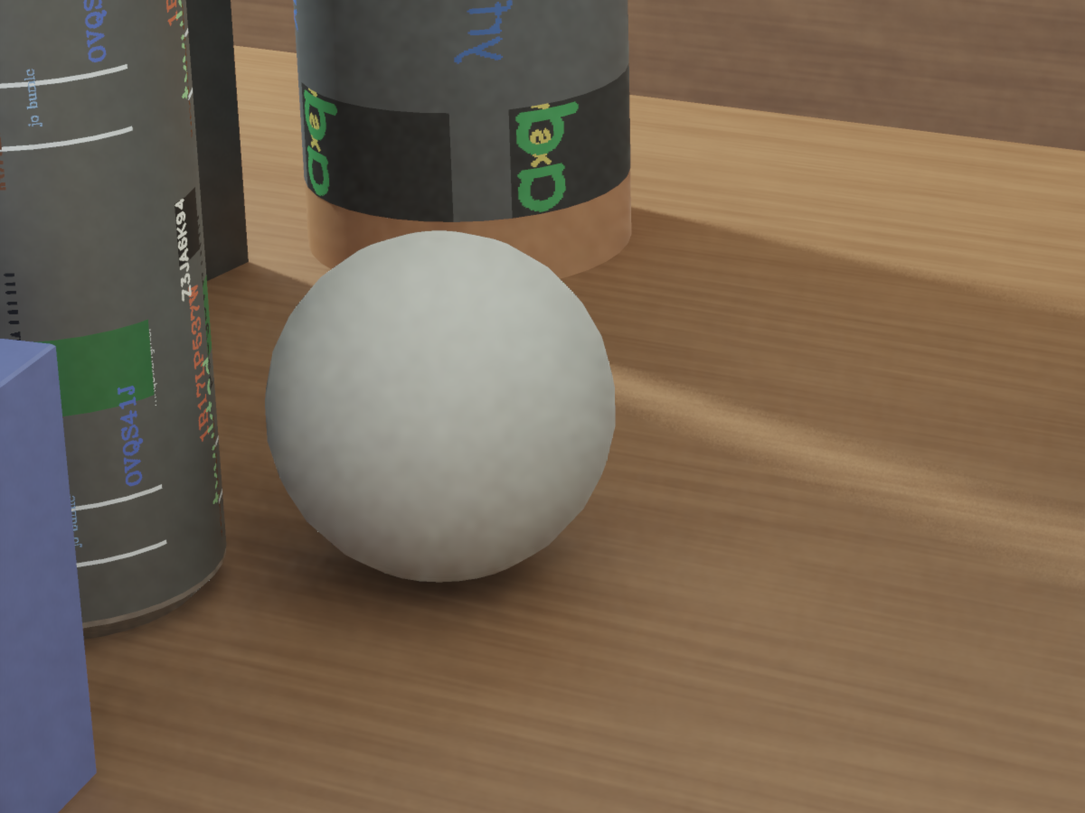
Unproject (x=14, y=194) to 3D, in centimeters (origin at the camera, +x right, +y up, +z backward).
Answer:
(-7.8, 3.1, -45.0)

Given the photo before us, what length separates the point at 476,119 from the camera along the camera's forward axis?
0.61 m

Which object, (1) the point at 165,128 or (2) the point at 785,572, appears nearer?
(1) the point at 165,128

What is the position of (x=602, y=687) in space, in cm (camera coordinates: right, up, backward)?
(0.9, -4.3, -46.4)

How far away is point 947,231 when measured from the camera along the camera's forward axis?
25.65 inches

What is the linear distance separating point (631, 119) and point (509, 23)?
12.9cm

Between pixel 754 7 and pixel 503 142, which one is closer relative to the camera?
pixel 503 142

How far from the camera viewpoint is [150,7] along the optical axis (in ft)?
1.49

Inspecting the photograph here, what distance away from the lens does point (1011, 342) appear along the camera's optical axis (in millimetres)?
591

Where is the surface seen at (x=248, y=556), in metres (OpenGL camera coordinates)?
(-0.049, -0.025, -0.511)

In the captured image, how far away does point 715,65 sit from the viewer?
3.010 feet

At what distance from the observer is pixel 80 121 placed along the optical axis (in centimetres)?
44.9

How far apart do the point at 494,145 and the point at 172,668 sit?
175mm

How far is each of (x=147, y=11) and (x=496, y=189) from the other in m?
0.17

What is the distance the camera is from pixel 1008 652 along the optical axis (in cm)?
47.1

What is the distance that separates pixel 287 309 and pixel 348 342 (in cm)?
14.9

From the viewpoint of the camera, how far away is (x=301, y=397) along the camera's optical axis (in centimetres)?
47.6

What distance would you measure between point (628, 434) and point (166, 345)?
0.366 ft

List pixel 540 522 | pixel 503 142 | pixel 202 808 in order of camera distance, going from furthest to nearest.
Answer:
pixel 503 142 → pixel 540 522 → pixel 202 808

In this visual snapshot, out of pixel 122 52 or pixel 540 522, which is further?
pixel 540 522

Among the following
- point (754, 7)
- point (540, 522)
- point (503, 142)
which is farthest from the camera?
point (754, 7)

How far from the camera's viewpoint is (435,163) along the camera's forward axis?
24.24 inches

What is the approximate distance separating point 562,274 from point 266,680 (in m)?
0.18
